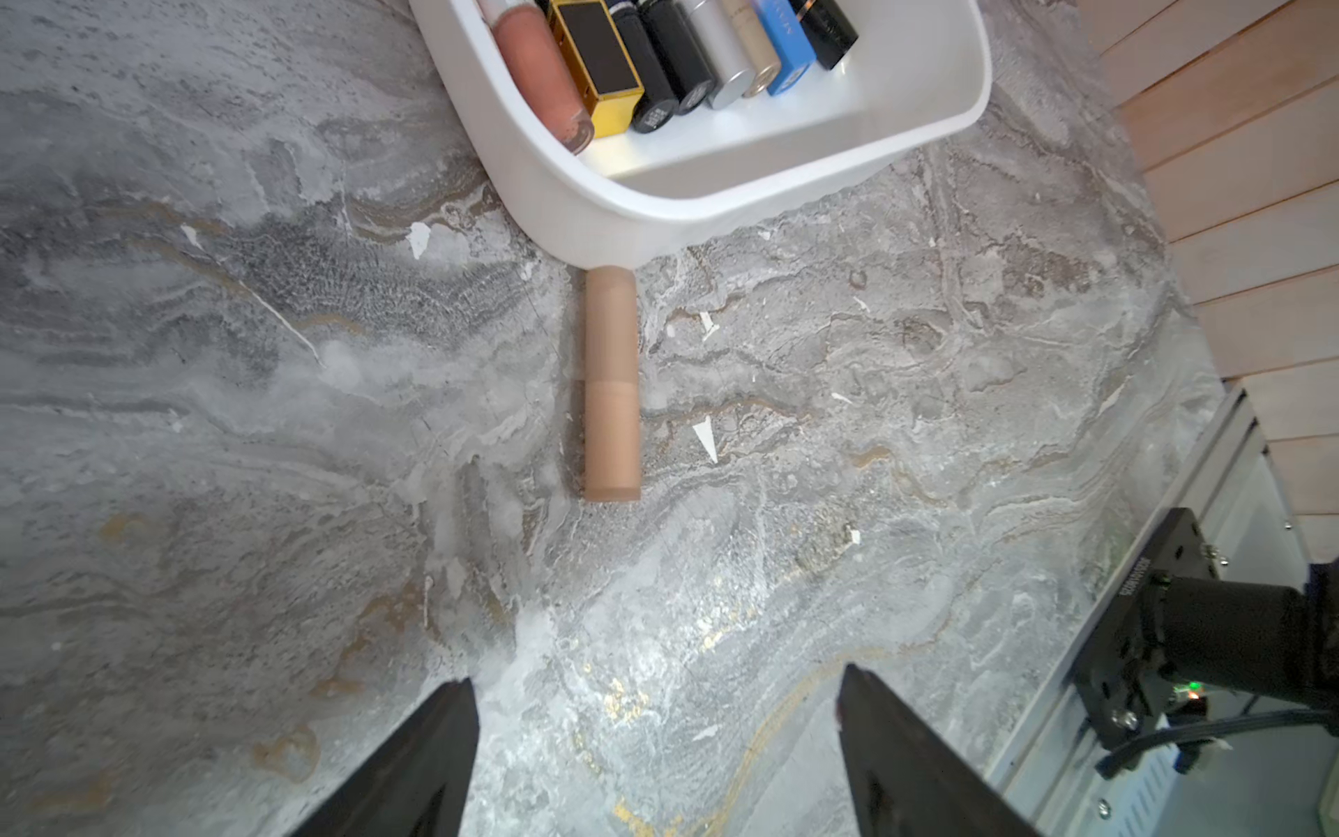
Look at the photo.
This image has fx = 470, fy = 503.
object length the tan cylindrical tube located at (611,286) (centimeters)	8.0
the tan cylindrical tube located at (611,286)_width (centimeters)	1.9
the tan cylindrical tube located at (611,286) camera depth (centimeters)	17.2
